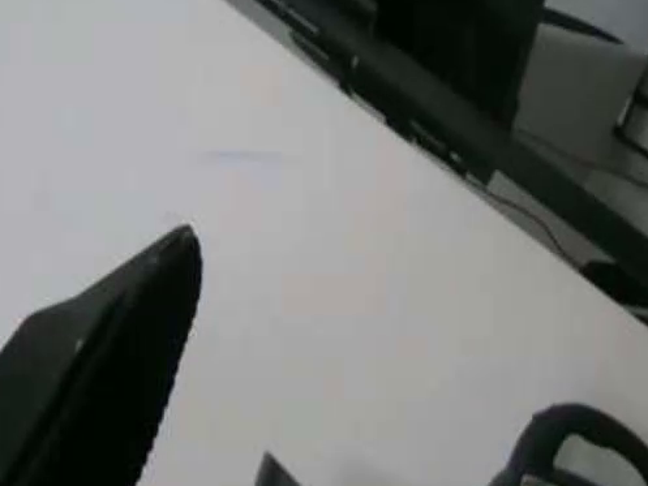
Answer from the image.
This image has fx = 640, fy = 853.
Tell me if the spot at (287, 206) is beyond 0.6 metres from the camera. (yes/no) yes
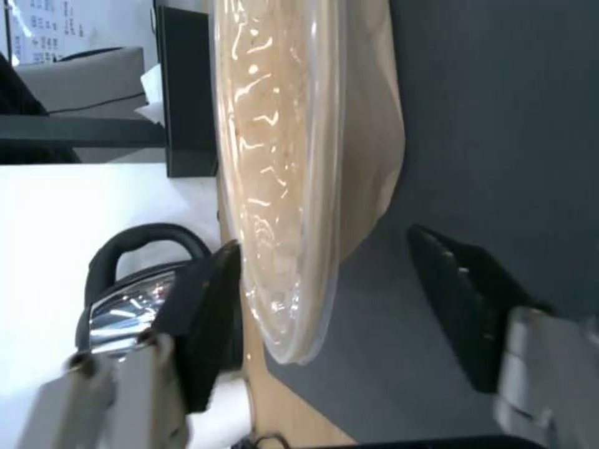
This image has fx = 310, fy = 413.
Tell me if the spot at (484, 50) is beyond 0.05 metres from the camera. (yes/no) yes
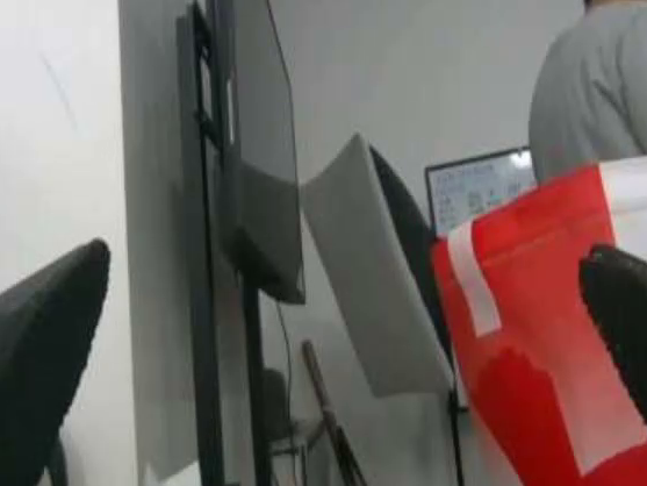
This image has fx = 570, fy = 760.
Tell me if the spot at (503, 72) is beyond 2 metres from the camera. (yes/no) yes
